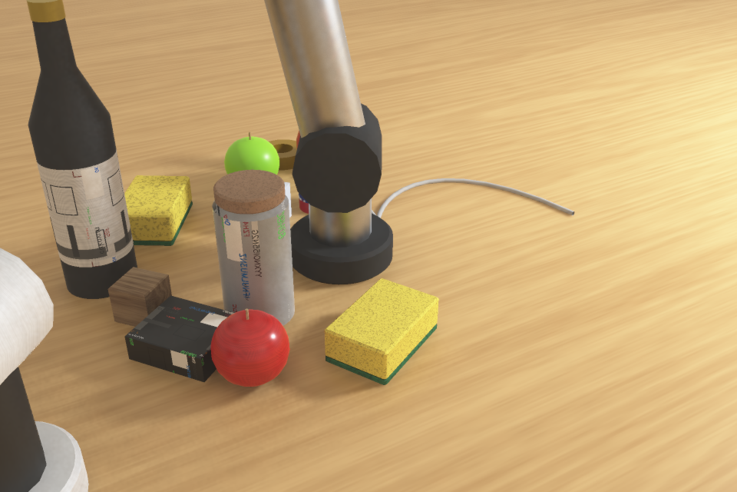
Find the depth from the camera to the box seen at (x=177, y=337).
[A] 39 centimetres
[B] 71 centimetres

B

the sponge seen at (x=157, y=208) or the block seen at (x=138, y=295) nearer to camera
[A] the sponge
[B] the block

B

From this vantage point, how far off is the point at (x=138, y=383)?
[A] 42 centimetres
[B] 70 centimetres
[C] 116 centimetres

B

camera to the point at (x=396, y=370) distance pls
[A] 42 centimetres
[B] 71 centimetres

B

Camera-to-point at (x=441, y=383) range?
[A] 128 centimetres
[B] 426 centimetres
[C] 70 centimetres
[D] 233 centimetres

C

